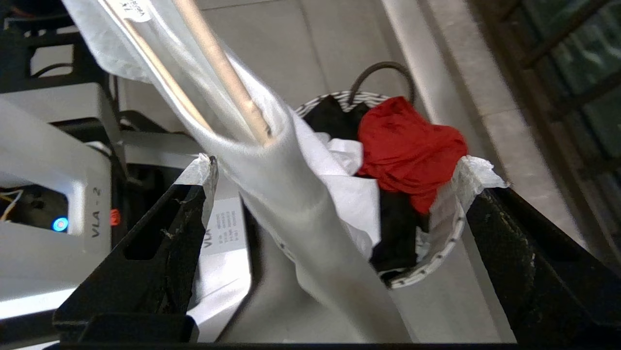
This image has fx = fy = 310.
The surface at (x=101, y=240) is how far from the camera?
~37.1 centimetres
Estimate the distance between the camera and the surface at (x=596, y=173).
~56.6 centimetres
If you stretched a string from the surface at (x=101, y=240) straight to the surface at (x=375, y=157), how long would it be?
~41.3 centimetres
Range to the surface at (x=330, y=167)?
~46.9 centimetres
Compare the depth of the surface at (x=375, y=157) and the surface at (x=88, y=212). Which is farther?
the surface at (x=375, y=157)
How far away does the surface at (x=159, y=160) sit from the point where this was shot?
~62.8 centimetres
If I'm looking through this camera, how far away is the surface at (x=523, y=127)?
~68.1 centimetres
